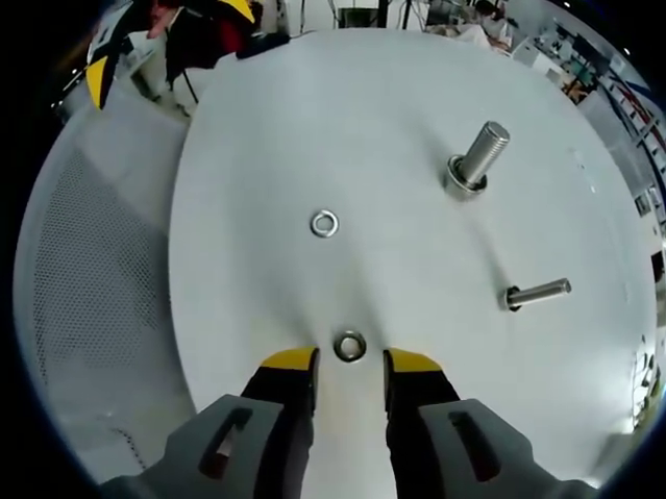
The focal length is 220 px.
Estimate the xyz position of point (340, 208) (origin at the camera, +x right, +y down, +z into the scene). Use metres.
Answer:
(0.005, -0.027, 0.147)

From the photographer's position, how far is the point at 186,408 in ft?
0.343

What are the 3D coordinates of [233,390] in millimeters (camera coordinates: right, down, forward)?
(-65, 89, 111)

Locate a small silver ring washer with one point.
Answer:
(349,345)

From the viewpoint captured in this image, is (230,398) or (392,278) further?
(392,278)

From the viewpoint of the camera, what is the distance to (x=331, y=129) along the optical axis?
17.4cm

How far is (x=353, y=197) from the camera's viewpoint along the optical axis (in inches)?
5.87

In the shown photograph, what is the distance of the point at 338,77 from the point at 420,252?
229mm

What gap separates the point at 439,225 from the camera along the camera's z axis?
139mm

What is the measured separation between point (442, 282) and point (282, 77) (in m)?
0.293

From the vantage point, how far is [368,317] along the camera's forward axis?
123mm

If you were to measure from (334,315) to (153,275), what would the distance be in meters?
0.158

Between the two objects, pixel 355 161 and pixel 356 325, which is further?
pixel 355 161

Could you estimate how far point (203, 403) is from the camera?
0.350 ft

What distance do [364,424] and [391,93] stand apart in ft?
0.969

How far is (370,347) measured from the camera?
117 millimetres

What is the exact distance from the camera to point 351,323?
0.401ft

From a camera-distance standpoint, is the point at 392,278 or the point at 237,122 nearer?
the point at 392,278
